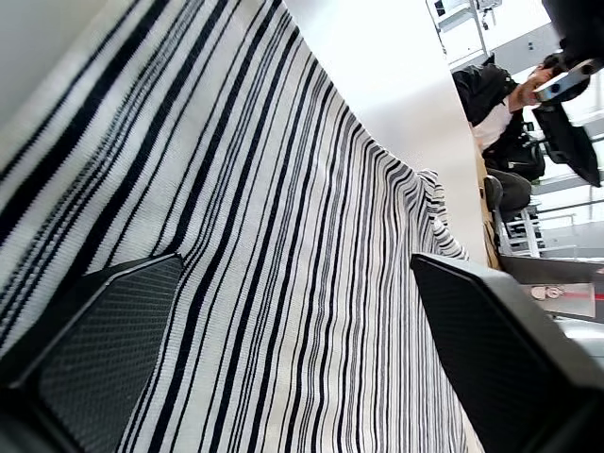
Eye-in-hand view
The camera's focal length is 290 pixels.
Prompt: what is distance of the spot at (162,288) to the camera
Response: 8.3 cm from the camera.

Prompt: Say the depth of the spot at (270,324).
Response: Estimated at 13.1 cm.

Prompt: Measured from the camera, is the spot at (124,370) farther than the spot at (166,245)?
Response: Nope

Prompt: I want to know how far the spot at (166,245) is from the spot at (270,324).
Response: They're about 5.8 cm apart.

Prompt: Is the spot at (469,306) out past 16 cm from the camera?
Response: Nope

